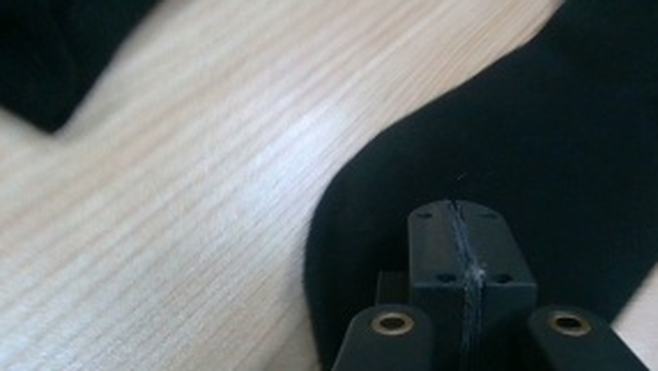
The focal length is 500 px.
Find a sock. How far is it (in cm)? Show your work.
Pixel: (592, 139)
Endpoints: (462, 86), (638, 287)
Apparent size = sqrt((638 - 462)**2 + (287 - 86)**2) = 267 px
Actual size ~ 8.0 cm
Distance = focal length * actual size / apparent size = 500 * 8.0 / 267 = 15.0 cm
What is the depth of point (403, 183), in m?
0.12
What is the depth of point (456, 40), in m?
0.17
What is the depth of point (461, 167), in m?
0.13
